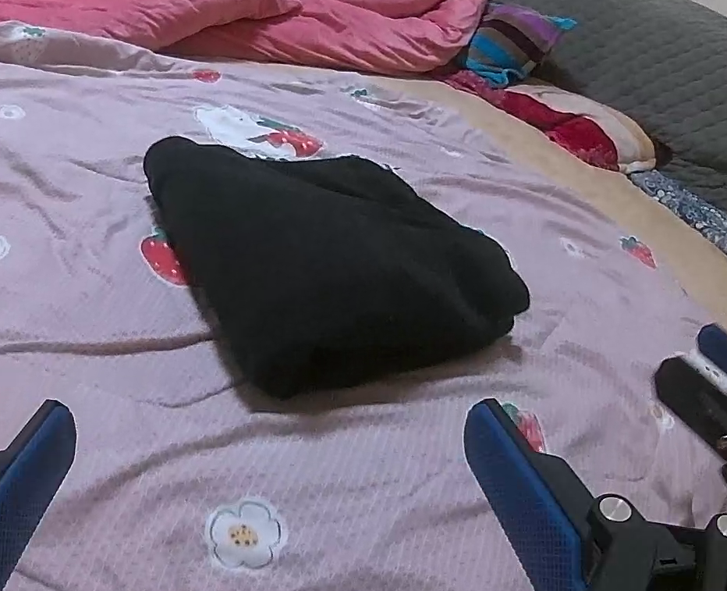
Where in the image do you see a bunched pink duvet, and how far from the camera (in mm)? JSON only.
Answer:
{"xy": [268, 20], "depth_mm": 953}

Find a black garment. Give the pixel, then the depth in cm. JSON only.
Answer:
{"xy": [331, 278], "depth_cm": 23.9}

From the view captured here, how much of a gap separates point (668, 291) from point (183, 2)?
921mm

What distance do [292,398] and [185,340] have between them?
7.3 centimetres

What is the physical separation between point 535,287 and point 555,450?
202 mm

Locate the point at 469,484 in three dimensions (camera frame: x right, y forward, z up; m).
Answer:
(0.057, 0.228, -0.095)

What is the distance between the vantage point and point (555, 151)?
3.300 ft

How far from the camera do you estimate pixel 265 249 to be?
0.257m

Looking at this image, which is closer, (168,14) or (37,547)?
(37,547)

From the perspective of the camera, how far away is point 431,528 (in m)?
0.202

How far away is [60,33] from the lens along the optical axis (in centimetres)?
52.5

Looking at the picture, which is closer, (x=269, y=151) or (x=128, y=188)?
(x=128, y=188)

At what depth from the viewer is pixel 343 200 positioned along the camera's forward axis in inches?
12.78

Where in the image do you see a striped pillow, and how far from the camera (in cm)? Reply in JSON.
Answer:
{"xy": [510, 48], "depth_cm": 131.4}

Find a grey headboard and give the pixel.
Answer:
(721, 106)

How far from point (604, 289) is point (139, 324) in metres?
0.457

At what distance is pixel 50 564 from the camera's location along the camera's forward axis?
129 millimetres

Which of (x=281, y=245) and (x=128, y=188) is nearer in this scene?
(x=281, y=245)

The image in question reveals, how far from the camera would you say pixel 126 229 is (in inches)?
12.82

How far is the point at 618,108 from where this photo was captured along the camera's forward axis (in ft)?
4.218

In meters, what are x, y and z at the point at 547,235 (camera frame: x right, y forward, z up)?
(0.222, 0.540, 0.068)
